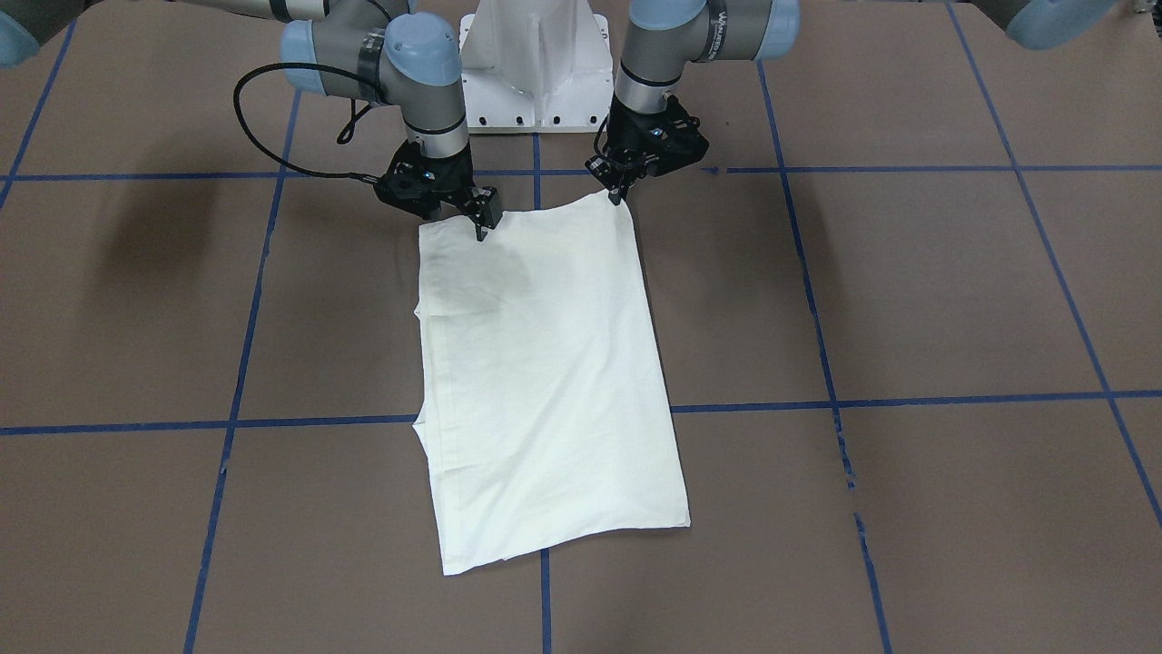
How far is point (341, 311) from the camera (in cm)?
88.3
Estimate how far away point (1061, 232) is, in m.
1.004
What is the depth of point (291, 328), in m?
0.869
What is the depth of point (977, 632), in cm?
74.7
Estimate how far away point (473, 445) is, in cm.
80.7
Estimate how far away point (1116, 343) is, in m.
0.922
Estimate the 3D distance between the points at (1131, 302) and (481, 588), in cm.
104.0
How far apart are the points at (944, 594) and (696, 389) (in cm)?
38.3
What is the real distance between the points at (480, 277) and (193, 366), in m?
0.400
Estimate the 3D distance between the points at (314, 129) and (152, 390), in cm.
46.5
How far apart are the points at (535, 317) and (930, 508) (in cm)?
57.7
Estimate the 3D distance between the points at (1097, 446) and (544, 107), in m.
0.933
